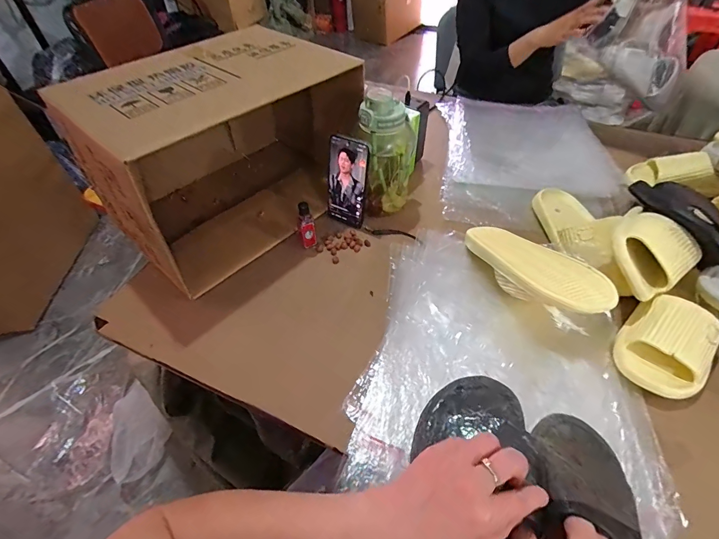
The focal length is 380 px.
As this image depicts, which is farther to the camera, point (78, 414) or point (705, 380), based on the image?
point (78, 414)

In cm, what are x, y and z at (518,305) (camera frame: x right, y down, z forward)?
(23.3, 5.2, 54.9)

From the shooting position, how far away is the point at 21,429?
1213 mm

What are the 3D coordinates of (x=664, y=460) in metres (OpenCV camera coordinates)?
(0.340, 0.213, 0.419)

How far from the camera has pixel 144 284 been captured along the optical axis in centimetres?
59.1

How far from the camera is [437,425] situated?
0.385 metres

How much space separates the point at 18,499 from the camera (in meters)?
1.038

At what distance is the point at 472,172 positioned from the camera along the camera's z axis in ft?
2.515

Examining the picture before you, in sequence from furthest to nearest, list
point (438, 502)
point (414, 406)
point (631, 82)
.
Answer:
point (631, 82), point (414, 406), point (438, 502)

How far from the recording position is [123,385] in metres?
1.209

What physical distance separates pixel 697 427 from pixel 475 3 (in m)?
1.114

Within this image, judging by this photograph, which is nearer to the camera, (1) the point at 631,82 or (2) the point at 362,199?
(2) the point at 362,199

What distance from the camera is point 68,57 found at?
4.570ft

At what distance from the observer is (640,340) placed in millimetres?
491

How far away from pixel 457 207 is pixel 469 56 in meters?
0.675

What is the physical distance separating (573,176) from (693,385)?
455mm

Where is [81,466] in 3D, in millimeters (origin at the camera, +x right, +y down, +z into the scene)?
(-807, 572, 1091)

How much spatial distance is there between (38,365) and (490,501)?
5.425ft

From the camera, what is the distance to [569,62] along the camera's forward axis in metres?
2.094

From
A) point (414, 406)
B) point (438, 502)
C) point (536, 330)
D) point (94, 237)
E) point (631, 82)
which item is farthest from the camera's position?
point (94, 237)

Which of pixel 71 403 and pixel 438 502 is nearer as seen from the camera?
pixel 438 502

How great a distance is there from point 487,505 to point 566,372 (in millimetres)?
266

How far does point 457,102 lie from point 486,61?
242 millimetres
